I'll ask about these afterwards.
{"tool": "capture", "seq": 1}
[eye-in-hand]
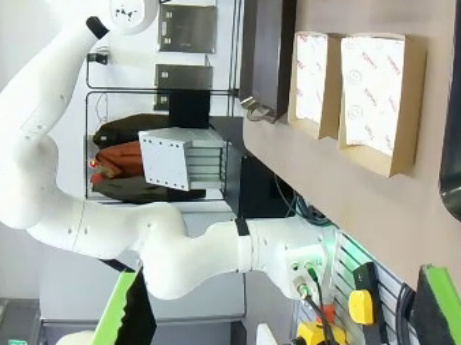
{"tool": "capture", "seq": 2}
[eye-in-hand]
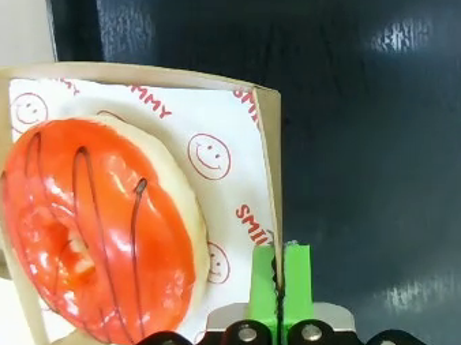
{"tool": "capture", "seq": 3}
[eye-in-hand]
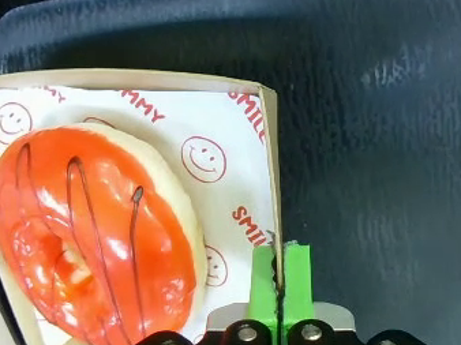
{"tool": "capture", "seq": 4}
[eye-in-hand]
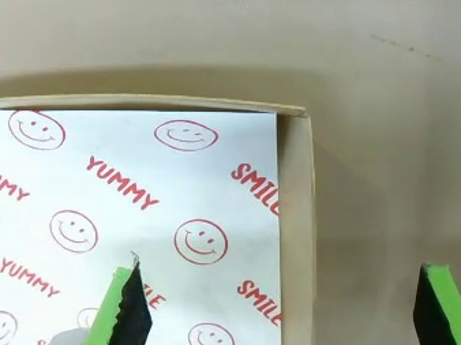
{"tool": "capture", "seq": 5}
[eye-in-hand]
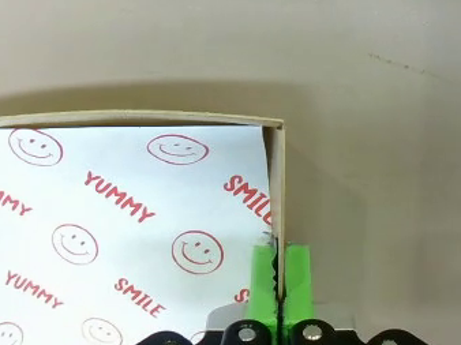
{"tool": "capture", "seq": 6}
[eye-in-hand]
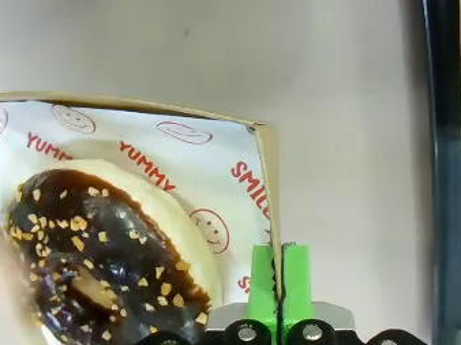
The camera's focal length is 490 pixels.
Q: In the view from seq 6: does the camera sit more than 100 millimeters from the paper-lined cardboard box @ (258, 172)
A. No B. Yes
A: B.
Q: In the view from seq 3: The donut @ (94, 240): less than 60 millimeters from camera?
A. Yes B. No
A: B.
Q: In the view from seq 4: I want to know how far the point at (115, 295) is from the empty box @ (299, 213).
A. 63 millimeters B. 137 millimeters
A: A.
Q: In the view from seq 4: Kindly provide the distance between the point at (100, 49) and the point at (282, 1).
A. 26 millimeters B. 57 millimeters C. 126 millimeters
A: B.
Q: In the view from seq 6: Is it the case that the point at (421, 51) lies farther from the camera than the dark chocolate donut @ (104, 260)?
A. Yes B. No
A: A.
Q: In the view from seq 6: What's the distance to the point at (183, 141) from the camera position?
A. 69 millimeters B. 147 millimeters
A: B.
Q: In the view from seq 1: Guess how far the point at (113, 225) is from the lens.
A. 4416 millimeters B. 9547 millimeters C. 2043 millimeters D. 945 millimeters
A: D.
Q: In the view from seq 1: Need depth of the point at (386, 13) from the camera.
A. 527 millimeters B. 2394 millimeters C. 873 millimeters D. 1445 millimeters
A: A.
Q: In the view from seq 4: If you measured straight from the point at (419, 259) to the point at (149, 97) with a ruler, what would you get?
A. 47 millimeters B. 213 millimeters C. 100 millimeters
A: C.
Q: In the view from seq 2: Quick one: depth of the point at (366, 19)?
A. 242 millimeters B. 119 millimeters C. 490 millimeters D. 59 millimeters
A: A.
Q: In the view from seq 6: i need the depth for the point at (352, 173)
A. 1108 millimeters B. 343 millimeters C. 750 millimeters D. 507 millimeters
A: B.
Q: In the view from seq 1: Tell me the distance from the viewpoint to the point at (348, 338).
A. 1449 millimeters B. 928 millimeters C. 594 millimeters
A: B.
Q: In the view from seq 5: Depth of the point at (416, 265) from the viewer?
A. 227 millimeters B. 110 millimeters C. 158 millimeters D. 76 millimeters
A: C.
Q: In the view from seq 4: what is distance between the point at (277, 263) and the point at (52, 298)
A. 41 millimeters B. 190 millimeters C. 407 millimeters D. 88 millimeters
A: D.
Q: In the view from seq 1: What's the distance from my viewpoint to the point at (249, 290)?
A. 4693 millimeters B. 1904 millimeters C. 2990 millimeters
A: A.
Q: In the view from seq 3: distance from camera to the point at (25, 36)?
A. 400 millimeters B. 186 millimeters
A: B.
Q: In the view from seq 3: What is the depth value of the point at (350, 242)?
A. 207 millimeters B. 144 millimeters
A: A.
